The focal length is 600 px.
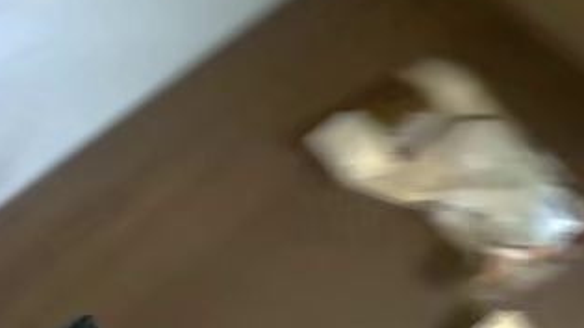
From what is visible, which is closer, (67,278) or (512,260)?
(512,260)

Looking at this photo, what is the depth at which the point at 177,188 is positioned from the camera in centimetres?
54.6

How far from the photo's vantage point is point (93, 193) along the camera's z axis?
556 mm

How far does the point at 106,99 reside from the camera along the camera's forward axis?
547 millimetres

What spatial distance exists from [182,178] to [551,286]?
1.066 feet

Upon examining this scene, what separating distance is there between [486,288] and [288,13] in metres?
0.32

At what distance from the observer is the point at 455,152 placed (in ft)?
1.65

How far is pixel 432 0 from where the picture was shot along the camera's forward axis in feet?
1.92

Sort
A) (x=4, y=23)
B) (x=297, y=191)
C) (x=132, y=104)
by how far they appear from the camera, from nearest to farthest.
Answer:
1. (x=4, y=23)
2. (x=297, y=191)
3. (x=132, y=104)

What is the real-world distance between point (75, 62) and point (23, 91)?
4.1 centimetres

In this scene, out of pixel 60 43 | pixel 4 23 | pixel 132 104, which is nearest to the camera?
pixel 4 23

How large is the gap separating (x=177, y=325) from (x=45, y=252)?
129mm

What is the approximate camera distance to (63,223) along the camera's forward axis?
1.802ft

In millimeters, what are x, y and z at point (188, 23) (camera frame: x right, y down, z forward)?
(-87, -123, 541)

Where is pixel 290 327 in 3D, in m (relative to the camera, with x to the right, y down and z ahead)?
(0.001, 0.127, 0.488)

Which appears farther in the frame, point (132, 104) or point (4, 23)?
point (132, 104)

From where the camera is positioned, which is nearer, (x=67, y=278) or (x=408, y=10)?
(x=67, y=278)

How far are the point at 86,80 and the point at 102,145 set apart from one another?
77mm

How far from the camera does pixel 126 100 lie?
56.5cm

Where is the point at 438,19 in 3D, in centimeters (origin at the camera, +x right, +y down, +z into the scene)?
(14.5, -14.3, 57.5)

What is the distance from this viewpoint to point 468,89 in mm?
527

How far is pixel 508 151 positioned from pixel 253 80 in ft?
0.80

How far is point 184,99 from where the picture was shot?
579 mm
